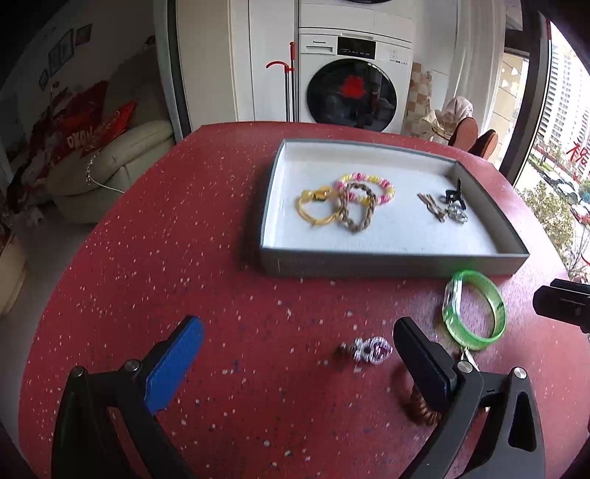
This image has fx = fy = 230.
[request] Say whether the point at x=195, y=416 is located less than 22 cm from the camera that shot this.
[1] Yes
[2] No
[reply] [1]
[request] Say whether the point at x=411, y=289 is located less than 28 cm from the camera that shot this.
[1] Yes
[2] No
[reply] [1]
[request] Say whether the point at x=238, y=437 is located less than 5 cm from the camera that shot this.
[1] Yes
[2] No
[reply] [2]
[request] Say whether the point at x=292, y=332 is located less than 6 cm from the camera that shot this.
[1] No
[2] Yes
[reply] [1]
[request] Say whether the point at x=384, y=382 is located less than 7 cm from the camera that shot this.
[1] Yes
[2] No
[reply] [2]
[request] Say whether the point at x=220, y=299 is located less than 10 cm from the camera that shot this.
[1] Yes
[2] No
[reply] [2]
